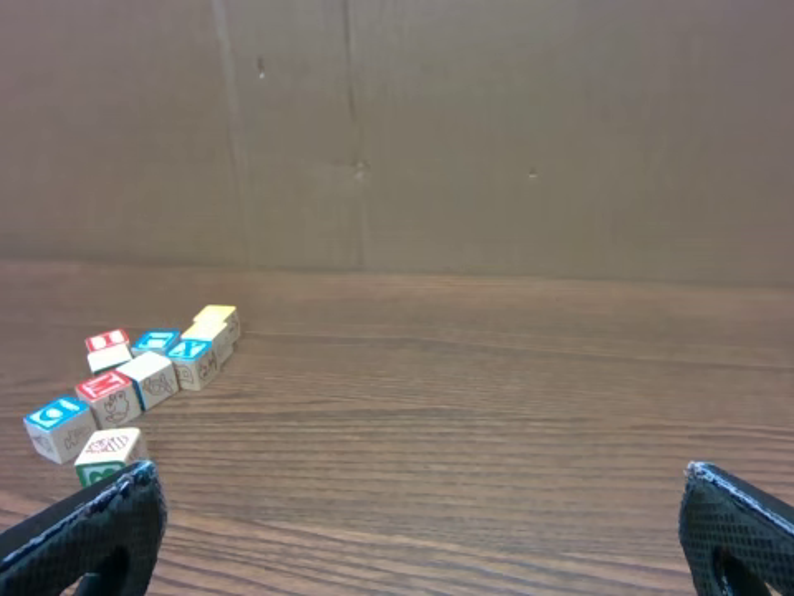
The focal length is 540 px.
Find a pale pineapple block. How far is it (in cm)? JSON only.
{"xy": [149, 370], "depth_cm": 41.6}
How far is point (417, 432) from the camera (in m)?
0.387
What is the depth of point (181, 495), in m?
0.338
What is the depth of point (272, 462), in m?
0.364
